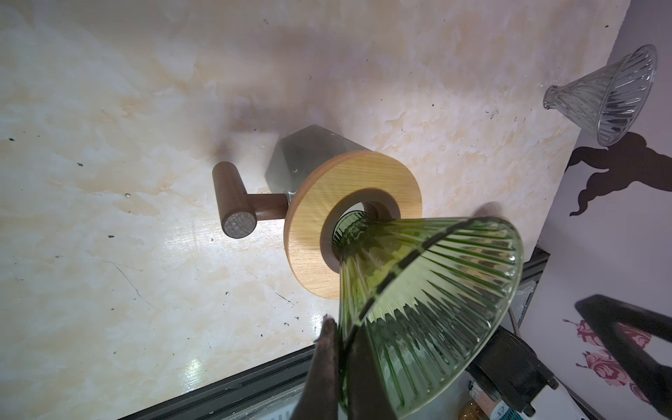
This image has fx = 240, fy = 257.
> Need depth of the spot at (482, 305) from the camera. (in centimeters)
12.6cm
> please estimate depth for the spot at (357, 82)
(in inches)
9.0in
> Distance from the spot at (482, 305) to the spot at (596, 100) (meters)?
0.329m
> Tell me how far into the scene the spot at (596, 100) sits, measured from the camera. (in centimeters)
28.4cm
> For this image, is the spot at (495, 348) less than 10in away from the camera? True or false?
false
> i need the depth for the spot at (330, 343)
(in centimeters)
7.7cm
